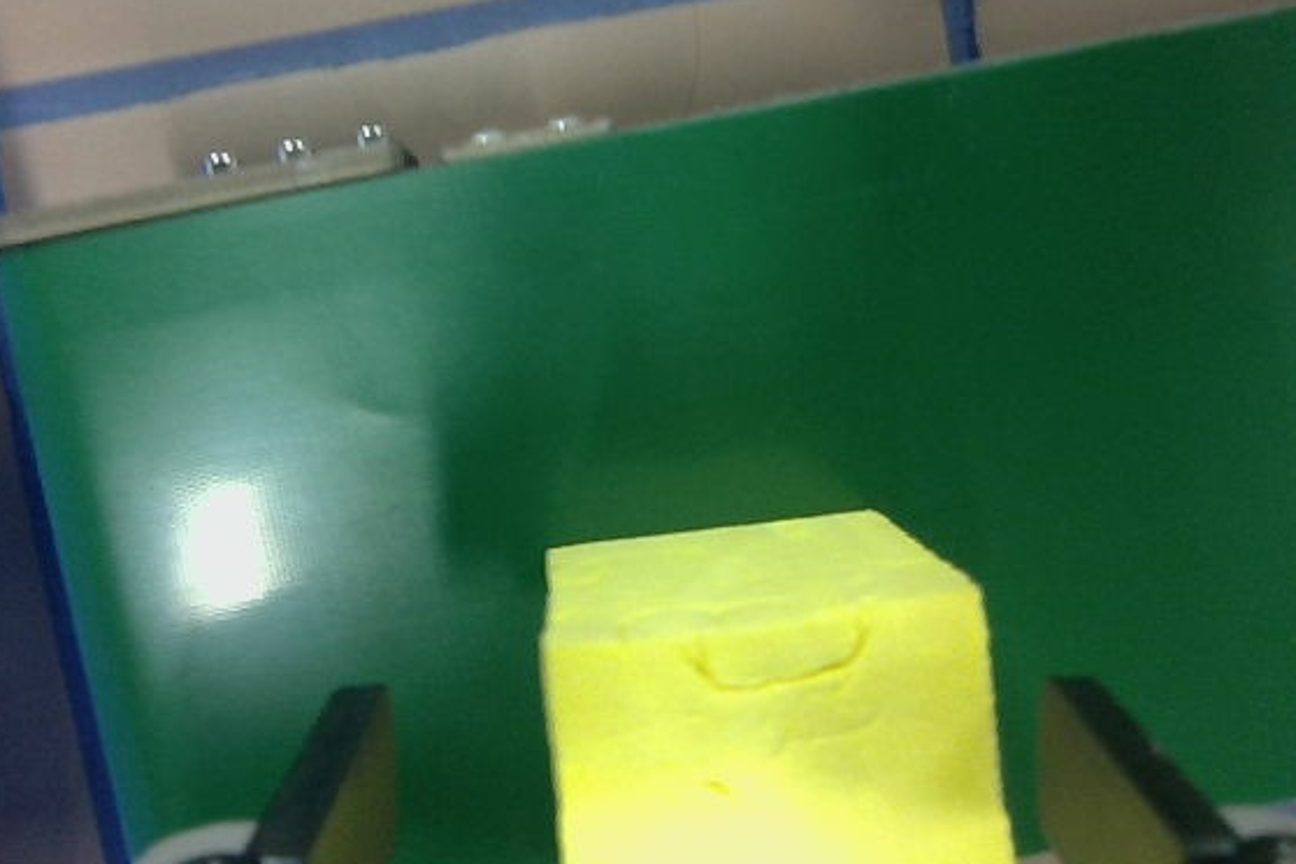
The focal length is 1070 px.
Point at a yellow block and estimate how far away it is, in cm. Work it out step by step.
Location: (772, 718)
Edge pixels: (550, 728), (994, 690)
Apparent size = √((994 - 550)² + (728 - 690)²) = 446 px
Real size ≈ 6.1 cm
Distance = focal length × real size / apparent size = 1070 × 6.1 / 446 = 14.6 cm
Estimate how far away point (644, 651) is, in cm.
14.6
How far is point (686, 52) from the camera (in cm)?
26.1
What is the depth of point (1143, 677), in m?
0.203
